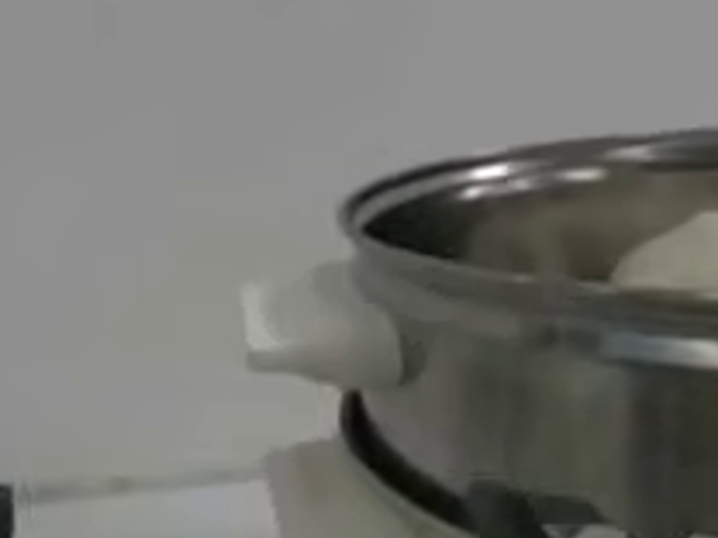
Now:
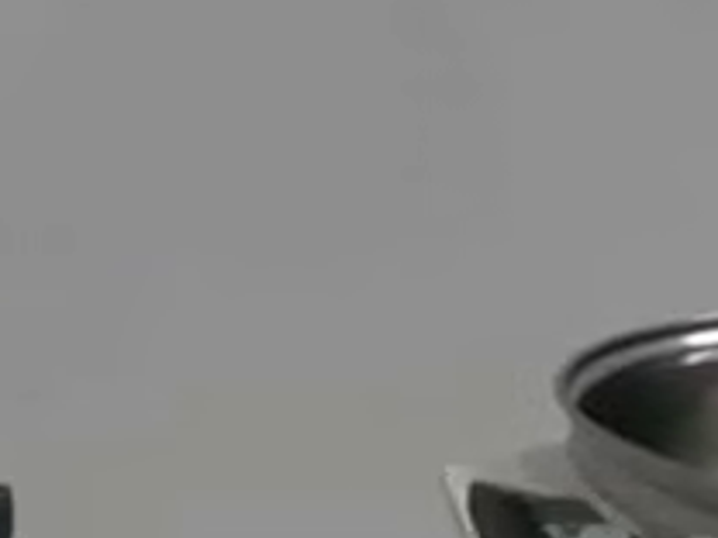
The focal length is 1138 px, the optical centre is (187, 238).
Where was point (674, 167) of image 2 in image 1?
[504, 24]
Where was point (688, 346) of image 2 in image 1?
[466, 181]
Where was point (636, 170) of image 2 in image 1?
[468, 29]
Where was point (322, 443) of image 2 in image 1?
[179, 301]
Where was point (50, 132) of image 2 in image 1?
out of view
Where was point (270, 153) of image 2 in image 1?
[116, 22]
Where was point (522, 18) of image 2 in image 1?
out of view
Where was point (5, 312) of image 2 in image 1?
out of view
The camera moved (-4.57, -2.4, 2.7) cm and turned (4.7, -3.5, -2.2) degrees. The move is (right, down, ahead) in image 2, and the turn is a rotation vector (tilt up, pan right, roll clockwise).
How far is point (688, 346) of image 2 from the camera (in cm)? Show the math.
Match in image 1: (466, 181)
Lens distortion: small
With the camera's turn undone = (466, 181) rotated by (-4.7, 3.5, 2.2) degrees = (541, 287)
Disparity in x = 541 - 688 = -147 px
Pixels from centre = 541 - 187 = 354 px
Depth = (focal length * move right - pixels from centre * move ahead) / disparity = (1138 * (-4.57) - 354 * 2.7) / (-147) = (-5200.66 - 955.8) / (-147) = -6156.46 / (-147) = 41.9 cm
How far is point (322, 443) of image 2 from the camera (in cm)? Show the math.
Match in image 1: (179, 301)
Lens distortion: small
With the camera's turn undone = (179, 301) rotated by (-4.7, 3.5, 2.2) degrees = (245, 396)
Disparity in x = 245 - 322 = -77 px
Pixels from centre = 245 - 187 = 58 px
Depth = (focal length * move right - pixels from centre * move ahead) / disparity = (1138 * (-4.57) - 58 * 2.7) / (-77) = (-5200.66 - 156.6) / (-77) = -5357.26 / (-77) = 69.6 cm
